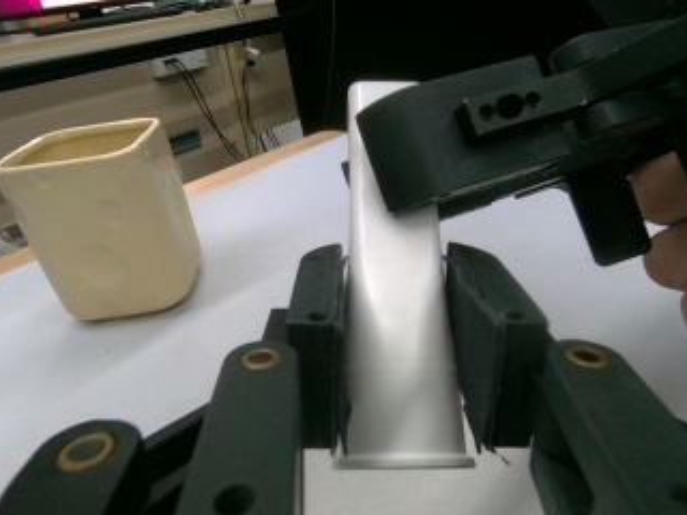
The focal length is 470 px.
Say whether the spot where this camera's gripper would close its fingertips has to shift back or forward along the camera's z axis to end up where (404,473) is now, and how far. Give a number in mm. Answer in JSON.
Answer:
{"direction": "forward", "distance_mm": 79}

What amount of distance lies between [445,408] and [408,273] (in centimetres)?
2.4

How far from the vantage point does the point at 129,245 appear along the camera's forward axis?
0.891ft

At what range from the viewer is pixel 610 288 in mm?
275

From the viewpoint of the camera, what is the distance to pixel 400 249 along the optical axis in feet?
0.293

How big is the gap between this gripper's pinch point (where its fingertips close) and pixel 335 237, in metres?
0.257

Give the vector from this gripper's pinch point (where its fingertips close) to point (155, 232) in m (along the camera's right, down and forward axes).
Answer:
(-0.123, -0.021, 0.165)

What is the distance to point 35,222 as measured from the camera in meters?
0.257

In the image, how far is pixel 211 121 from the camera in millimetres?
1524

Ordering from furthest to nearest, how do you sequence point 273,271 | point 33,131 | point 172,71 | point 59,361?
point 172,71 → point 33,131 → point 273,271 → point 59,361

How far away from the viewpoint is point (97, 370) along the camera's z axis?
267 mm

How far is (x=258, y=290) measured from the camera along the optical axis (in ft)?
1.041

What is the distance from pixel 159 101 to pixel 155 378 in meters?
1.350

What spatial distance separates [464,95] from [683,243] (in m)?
0.088

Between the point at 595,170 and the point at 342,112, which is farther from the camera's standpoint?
the point at 342,112

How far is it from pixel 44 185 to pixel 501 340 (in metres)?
0.262

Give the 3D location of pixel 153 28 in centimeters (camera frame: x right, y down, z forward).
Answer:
(-46.7, -56.3, 113.4)

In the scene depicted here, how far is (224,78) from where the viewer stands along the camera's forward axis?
149.6cm

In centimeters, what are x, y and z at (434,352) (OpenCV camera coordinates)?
(1.6, 1.6, 8.0)

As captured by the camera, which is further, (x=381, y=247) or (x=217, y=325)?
(x=217, y=325)

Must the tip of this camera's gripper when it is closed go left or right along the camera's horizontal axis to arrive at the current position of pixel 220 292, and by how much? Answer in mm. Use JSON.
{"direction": "left", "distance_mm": 95}

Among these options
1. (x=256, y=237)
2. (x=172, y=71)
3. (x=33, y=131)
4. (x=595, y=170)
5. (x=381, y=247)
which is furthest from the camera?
(x=172, y=71)

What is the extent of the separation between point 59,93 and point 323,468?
139.4cm

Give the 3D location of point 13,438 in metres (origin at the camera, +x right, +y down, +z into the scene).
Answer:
(-0.164, 0.090, 0.230)

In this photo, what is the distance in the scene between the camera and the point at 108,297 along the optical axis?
0.939 ft

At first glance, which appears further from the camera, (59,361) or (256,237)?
(256,237)

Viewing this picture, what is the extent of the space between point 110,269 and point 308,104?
133.1 centimetres
